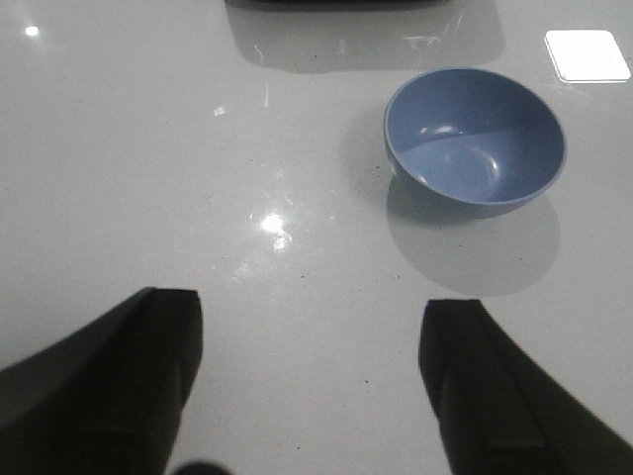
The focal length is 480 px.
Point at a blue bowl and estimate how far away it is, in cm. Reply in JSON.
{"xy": [476, 143], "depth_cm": 42.0}
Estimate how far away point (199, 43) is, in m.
0.499
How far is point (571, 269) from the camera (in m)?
0.367
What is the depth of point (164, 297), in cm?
10.6
